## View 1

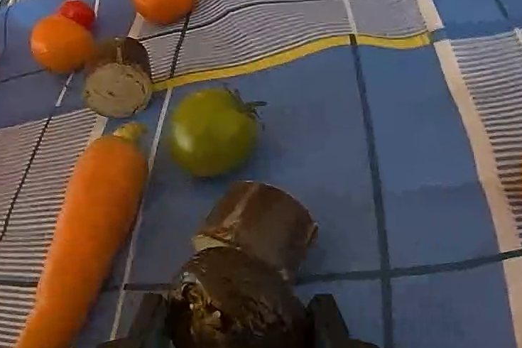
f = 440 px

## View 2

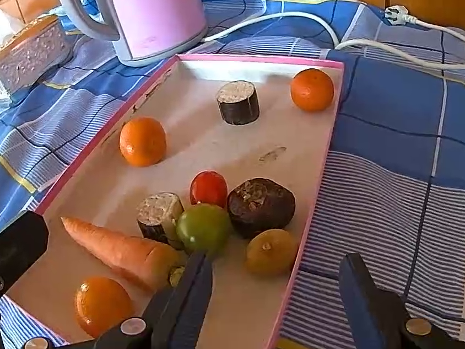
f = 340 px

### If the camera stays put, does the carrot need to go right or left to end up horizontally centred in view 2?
Right.

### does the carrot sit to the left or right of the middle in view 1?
Left.

